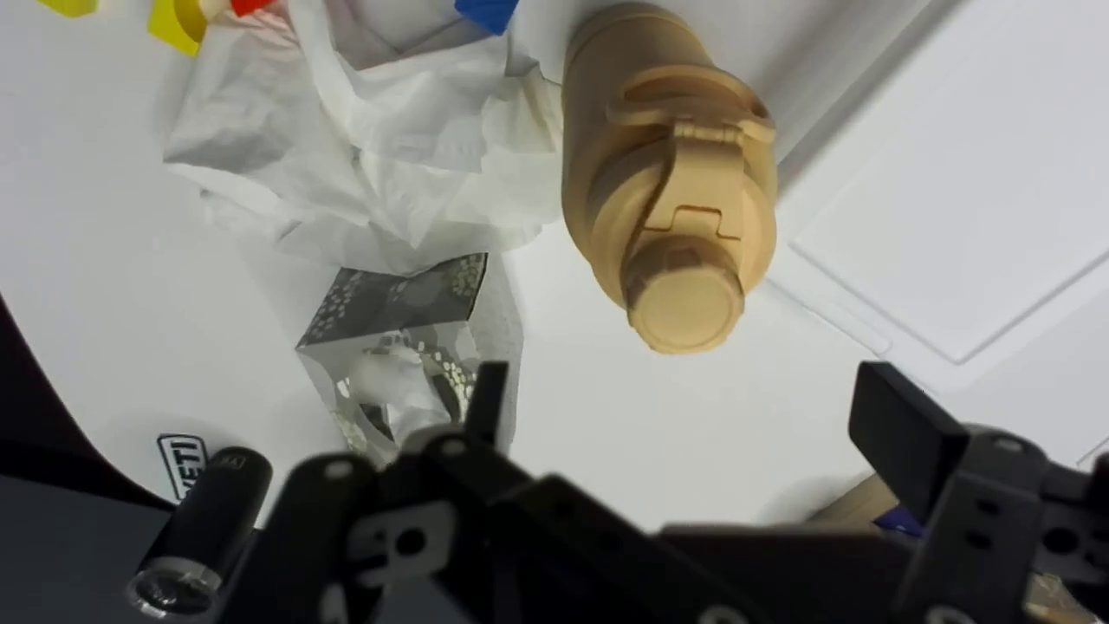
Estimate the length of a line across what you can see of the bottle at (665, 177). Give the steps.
Actual span: about 8.3 cm
Edge pixels: (561, 177), (776, 179)
Span in pixels = sqrt((776 - 561)^2 + (179 - 177)^2) = 215 px
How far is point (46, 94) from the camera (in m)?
0.420
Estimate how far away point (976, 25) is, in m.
0.304
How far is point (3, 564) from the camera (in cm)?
140.4
